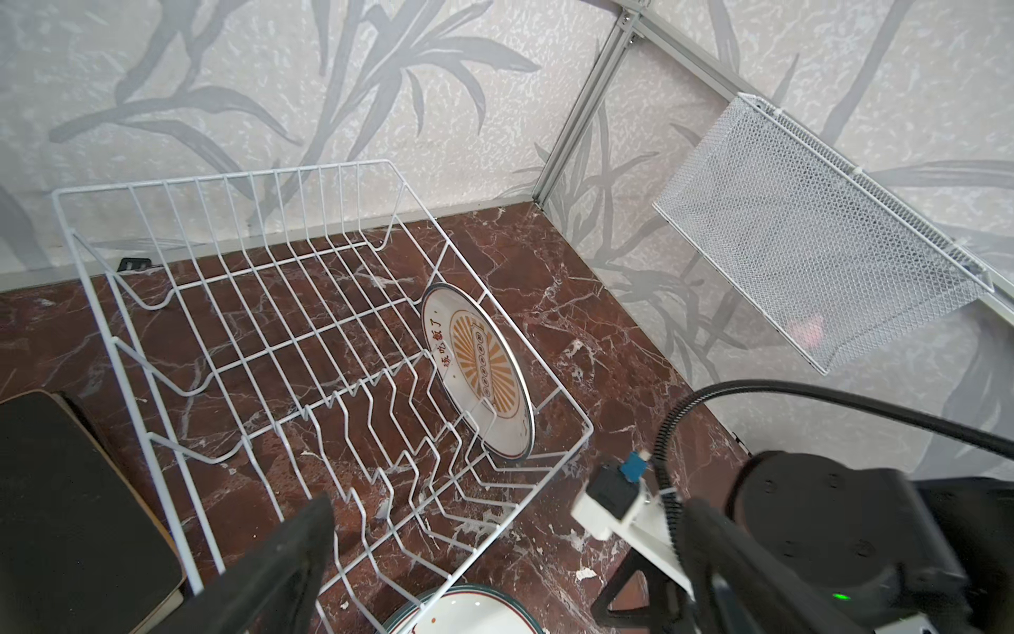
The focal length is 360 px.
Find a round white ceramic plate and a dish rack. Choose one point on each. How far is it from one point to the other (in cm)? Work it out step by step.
Round white ceramic plate: pixel (473, 357), depth ≈ 39.4 cm
Dish rack: pixel (276, 371), depth ≈ 41.0 cm
Gap in the image plane ≈ 22.9 cm
Depth gap = 41.0 - 39.4 = 1.6 cm
Distance = √(gap in the image plane² + depth gap²) = √(22.9² + 1.6²) = 23.0 cm
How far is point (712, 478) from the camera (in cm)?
57.6
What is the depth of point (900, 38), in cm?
44.6
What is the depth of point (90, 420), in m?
0.322
